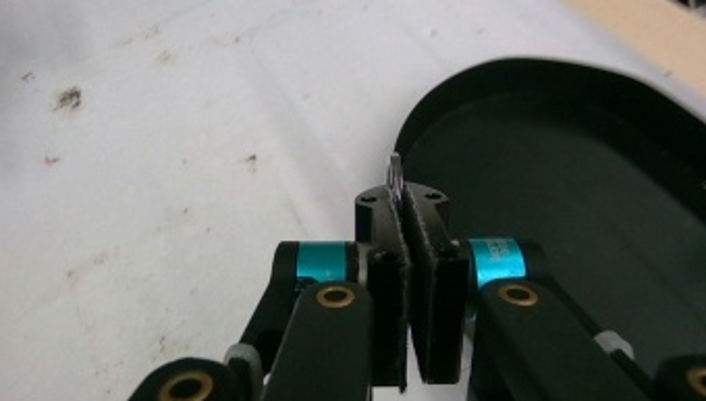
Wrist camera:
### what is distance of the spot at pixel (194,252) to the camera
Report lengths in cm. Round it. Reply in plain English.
From the lens, the spot at pixel (194,252) is about 25cm away.

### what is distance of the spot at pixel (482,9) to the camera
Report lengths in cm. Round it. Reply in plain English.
From the lens, the spot at pixel (482,9) is about 32cm away.

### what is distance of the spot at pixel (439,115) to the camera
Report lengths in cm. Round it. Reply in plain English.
From the lens, the spot at pixel (439,115) is about 27cm away.

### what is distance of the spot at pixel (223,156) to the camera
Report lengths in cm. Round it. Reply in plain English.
From the lens, the spot at pixel (223,156) is about 28cm away.

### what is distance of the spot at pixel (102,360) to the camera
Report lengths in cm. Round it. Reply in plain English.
From the lens, the spot at pixel (102,360) is about 22cm away.

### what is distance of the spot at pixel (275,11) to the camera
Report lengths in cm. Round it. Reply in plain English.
From the lens, the spot at pixel (275,11) is about 35cm away.

